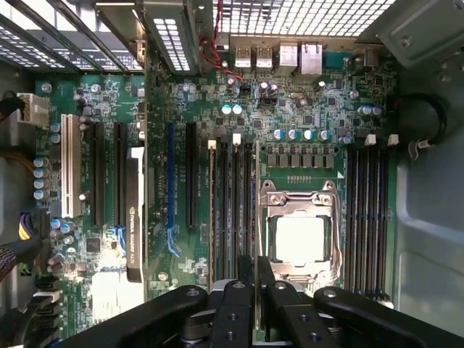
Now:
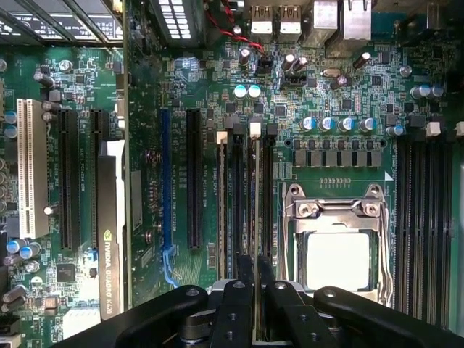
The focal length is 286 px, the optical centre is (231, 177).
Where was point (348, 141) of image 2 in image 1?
[309, 147]
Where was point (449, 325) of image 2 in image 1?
[385, 288]
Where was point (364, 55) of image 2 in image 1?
[320, 83]
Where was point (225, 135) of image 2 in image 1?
[214, 142]
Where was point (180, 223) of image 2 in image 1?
[180, 208]
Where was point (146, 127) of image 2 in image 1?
[157, 138]
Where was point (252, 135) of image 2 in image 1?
[234, 143]
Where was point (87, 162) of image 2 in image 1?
[110, 162]
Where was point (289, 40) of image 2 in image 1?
[265, 71]
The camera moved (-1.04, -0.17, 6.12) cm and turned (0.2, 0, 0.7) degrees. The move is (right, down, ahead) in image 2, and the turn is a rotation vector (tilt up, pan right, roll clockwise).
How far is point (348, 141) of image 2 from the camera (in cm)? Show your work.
Same point in image 1: (309, 147)
Lens distortion: small
Without the rotation = (309, 147) rotated by (-0.2, 0, -0.7) degrees = (309, 147)
Shift in x = 309 − 348 = -39 px
Pixels from centre = 309 − 231 = 78 px
Depth = (focal length × move right − pixels from centre × move ahead) / shift = (286 × (-1.04) − 78 × 6.12) / (-39) = (-297.44 − 477.36) / (-39) = -774.8 / (-39) = 19.9 cm
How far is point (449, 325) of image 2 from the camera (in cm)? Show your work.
Same point in image 1: (385, 288)
Lens distortion: small
Without the rotation = (385, 288) rotated by (-0.2, 0, -0.7) degrees = (387, 287)
Shift in x = 387 − 449 = -62 px
Pixels from centre = 387 − 231 = 156 px
Depth = (focal length × move right − pixels from centre × move ahead) / shift = (286 × (-1.04) − 156 × 6.12) / (-62) = (-297.44 − 954.72) / (-62) = -1252.16 / (-62) = 20.2 cm
